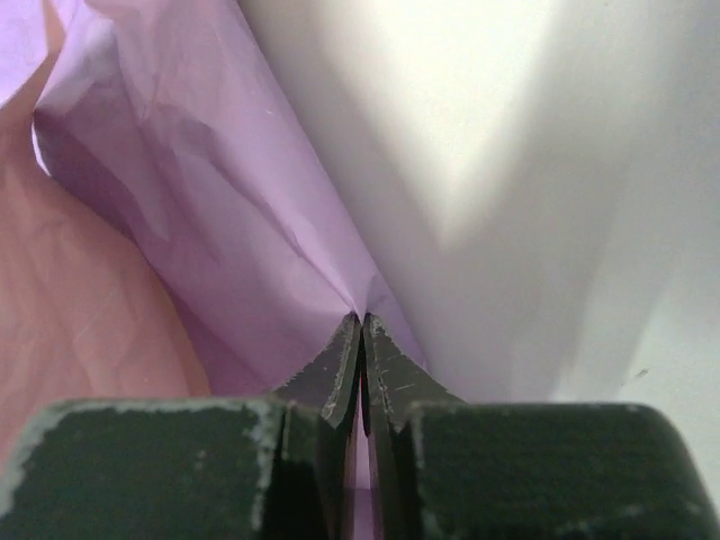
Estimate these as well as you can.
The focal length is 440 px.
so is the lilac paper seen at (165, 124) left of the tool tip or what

yes

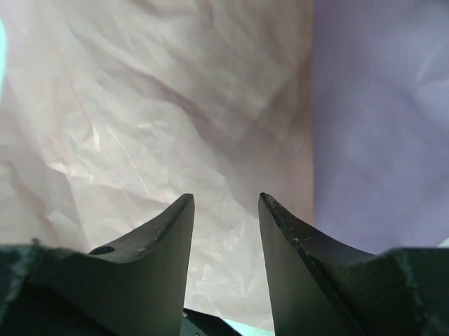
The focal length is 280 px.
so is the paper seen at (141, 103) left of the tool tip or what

yes

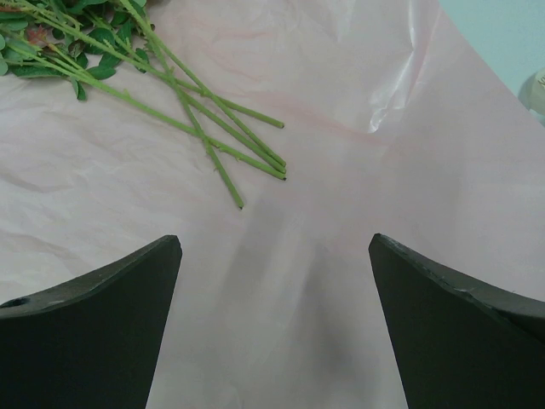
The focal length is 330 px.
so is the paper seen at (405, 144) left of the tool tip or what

no

